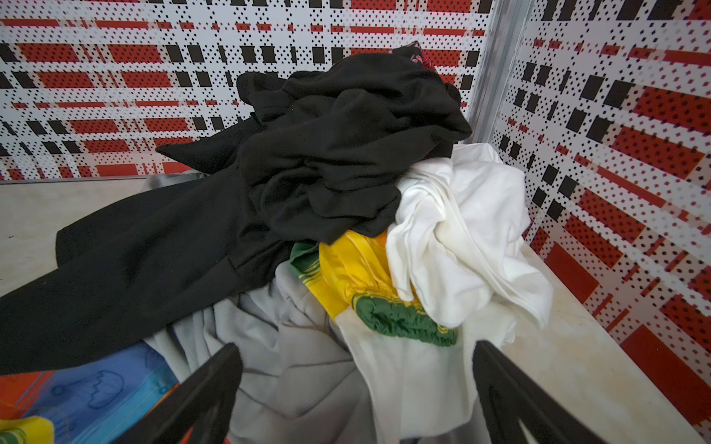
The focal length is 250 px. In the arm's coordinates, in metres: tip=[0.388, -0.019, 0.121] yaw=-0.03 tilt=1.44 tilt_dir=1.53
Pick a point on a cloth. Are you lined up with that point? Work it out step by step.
Cloth: at (455, 241)
Going straight down, the gripper lands at: (354, 432)
Error right in the image ≈ 0.062 m
Error up in the image ≈ 0.071 m
Image right, in the arm's axes = (cos(yaw), sin(yaw)) = (cos(-0.03), sin(-0.03)) = (1.000, -0.030)
Image up, in the arm's axes = (-sin(yaw), cos(yaw)) = (0.030, 1.000)
Move = error right · image right + error up · image up = 0.062 · (1.000, -0.030) + 0.071 · (0.030, 1.000) = (0.064, 0.069) m
New position = tip + move = (0.388, -0.019) + (0.064, 0.069) = (0.452, 0.050) m
Distance to move = √(0.064² + 0.069²) = 0.094 m
Lined up (within 0.02 m)? 0.094 ≥ 0.02, so no
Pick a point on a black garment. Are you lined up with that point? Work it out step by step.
Black garment: at (191, 242)
Going straight down, the gripper lands at: (354, 432)
Error right in the image ≈ -0.131 m
Error up in the image ≈ 0.106 m
Image right, in the arm's axes = (cos(yaw), sin(yaw)) = (cos(-0.03), sin(-0.03)) = (1.000, -0.030)
Image up, in the arm's axes = (-sin(yaw), cos(yaw)) = (0.030, 1.000)
Move = error right · image right + error up · image up = -0.131 · (1.000, -0.030) + 0.106 · (0.030, 1.000) = (-0.128, 0.110) m
New position = tip + move = (0.388, -0.019) + (-0.128, 0.110) = (0.260, 0.091) m
Distance to move = √((-0.128)² + 0.110²) = 0.169 m
Lined up (within 0.02 m)? 0.169 ≥ 0.02, so no
